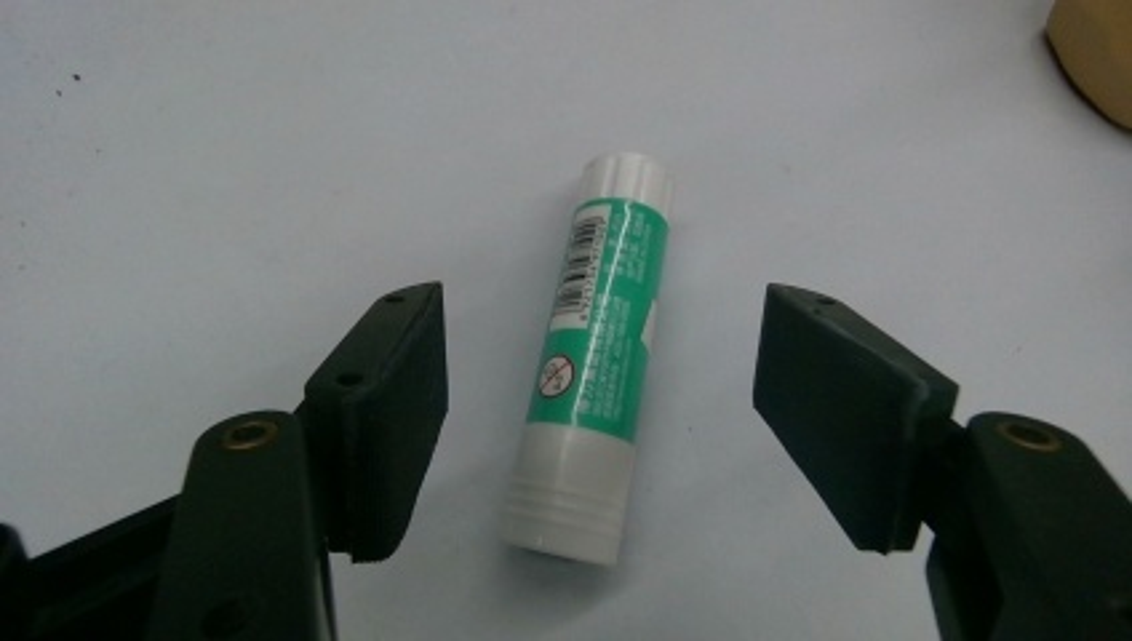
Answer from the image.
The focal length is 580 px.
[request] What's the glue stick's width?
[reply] 2.3 cm
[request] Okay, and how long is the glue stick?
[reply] 9.4 cm
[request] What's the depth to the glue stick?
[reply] 12.6 cm
